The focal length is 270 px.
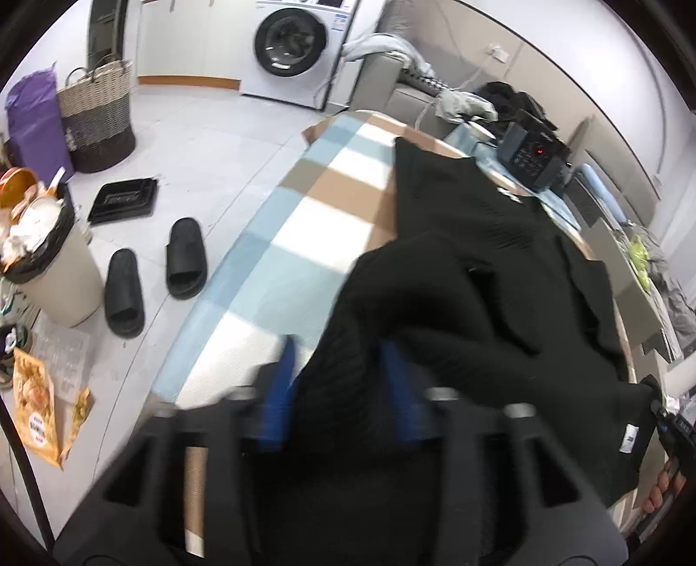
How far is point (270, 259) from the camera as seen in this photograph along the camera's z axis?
20.2 centimetres

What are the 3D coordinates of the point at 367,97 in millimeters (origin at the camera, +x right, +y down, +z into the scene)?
(154, -1046, 1325)

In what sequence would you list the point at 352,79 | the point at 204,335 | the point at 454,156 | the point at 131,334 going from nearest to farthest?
the point at 204,335, the point at 454,156, the point at 131,334, the point at 352,79

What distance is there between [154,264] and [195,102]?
154.1cm

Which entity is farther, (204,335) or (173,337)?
(173,337)

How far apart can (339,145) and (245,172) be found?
90.5 cm

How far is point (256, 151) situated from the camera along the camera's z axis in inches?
48.02

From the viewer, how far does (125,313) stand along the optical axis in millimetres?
549

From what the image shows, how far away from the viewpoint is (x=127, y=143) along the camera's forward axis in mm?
903

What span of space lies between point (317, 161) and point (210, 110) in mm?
1703

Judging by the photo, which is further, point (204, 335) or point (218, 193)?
point (218, 193)

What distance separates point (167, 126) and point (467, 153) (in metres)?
1.696

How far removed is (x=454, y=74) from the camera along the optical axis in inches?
65.92

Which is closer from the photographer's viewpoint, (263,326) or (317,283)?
(263,326)

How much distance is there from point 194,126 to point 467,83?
2171mm

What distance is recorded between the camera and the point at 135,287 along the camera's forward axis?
60.4 centimetres

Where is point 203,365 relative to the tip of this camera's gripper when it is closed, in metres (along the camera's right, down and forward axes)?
(-0.083, 0.019, 0.010)

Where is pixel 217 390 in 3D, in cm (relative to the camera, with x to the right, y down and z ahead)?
(-7.2, 6.7, 13.5)

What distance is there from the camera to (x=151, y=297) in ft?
2.095

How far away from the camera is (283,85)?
5.131 ft

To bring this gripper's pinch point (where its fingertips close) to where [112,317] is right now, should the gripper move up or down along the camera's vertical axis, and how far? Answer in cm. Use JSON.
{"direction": "down", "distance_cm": 7.9}

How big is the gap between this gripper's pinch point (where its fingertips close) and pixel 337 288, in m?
0.078

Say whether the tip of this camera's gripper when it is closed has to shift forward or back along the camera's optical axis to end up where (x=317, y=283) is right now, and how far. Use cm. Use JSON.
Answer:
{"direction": "forward", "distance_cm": 7.2}

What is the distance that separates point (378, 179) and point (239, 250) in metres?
0.199

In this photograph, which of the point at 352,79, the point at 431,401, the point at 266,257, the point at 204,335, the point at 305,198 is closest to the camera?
the point at 431,401

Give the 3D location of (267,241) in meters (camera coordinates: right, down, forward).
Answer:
(-0.059, -0.028, 0.211)

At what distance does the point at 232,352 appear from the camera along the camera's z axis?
0.152m
